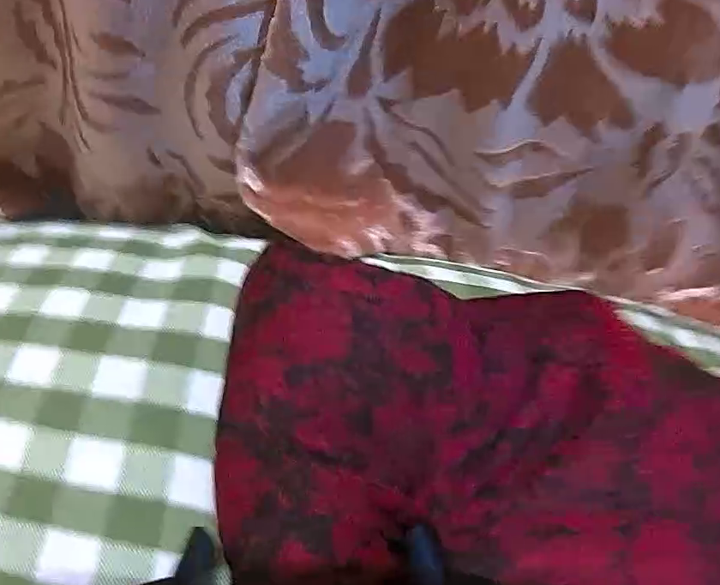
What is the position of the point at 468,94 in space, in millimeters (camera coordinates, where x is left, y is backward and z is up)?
(-49, -222, 90)

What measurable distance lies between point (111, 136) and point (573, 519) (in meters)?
0.227

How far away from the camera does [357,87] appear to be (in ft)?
0.722

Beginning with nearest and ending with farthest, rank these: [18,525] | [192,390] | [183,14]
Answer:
[18,525] < [192,390] < [183,14]

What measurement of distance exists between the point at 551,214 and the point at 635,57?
9.7 centimetres

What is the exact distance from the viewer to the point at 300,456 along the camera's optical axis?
12.3 cm

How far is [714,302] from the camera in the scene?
304 millimetres

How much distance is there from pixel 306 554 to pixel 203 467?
0.039 meters

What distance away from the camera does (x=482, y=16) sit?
7.72 inches

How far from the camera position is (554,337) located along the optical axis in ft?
0.574

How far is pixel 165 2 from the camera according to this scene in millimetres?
163

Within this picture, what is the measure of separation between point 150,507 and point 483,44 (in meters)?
0.211

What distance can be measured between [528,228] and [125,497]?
0.753ft

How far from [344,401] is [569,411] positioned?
7.1 cm

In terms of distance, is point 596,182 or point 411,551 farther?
point 596,182

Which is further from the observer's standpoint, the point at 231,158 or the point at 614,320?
the point at 231,158

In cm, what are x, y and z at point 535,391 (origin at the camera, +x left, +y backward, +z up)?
(-5.5, -15.5, -2.8)

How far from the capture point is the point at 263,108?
0.204 metres

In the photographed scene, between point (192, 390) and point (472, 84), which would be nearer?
point (192, 390)

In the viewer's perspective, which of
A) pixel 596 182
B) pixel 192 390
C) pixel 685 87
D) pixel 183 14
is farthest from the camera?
pixel 596 182

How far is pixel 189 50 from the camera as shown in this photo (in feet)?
0.594

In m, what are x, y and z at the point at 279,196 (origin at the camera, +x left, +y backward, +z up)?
(0.034, -0.228, 0.043)

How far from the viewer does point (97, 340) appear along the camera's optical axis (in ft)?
0.505
